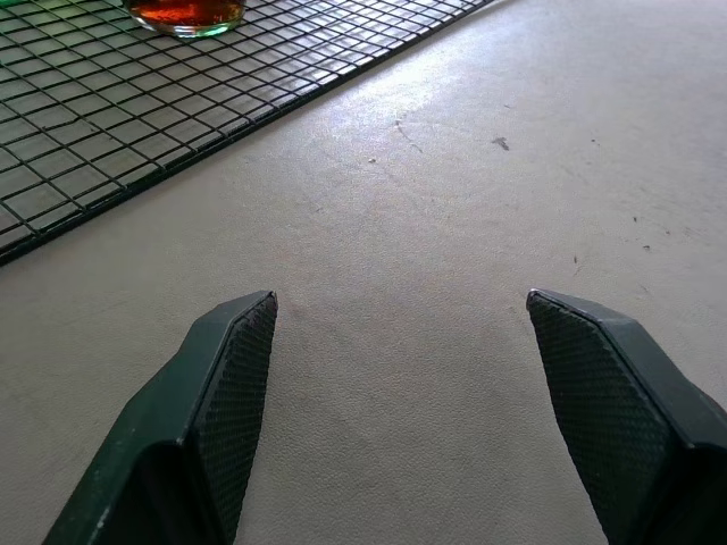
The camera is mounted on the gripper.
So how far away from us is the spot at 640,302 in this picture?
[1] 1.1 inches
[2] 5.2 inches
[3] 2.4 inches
[2] 5.2 inches
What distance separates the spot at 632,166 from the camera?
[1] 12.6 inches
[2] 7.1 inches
[2] 7.1 inches
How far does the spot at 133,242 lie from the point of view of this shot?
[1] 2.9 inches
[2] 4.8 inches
[2] 4.8 inches
